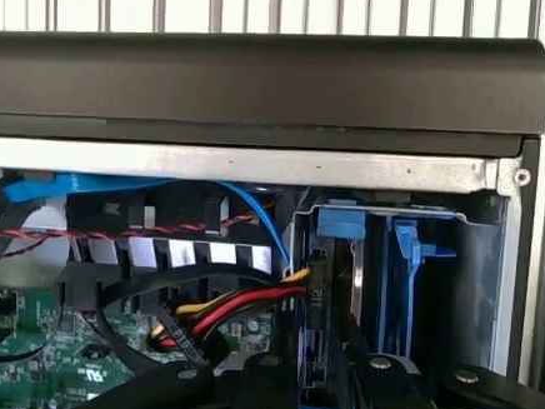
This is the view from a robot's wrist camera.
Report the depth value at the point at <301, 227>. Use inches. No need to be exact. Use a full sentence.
Along the camera's viewing axis, the point at <301, 227> is 7 in out.
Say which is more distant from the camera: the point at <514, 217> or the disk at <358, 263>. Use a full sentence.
Seen from the camera, of the point at <514, 217> and the disk at <358, 263> the further one is the disk at <358, 263>.
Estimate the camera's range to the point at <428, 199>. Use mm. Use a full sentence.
The distance from the camera to the point at <428, 199> is 171 mm.
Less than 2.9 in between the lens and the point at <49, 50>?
no
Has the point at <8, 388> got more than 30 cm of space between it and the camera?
yes
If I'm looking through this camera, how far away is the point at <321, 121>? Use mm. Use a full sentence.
The depth of the point at <321, 121> is 152 mm.
